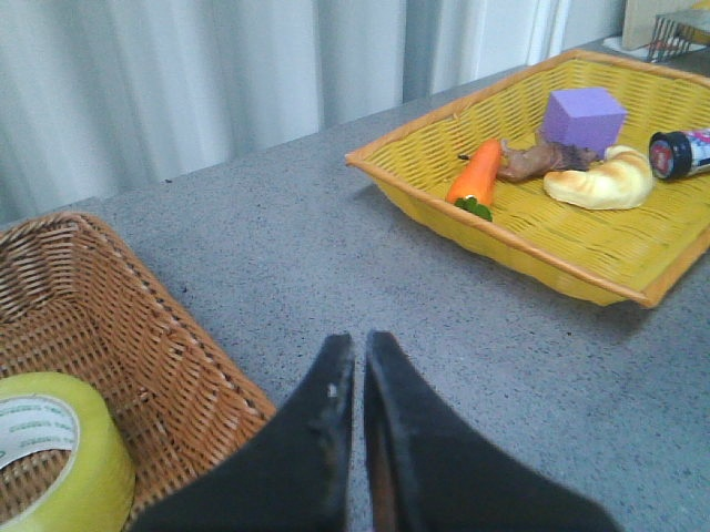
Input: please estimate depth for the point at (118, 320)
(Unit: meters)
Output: 0.377 meters
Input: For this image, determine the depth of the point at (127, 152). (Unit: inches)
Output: 23.0 inches
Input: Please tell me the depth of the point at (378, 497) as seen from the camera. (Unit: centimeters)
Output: 8.8 centimeters
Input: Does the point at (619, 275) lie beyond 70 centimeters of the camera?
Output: no
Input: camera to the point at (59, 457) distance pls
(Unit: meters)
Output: 0.318 meters
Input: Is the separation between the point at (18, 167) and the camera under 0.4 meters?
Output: no
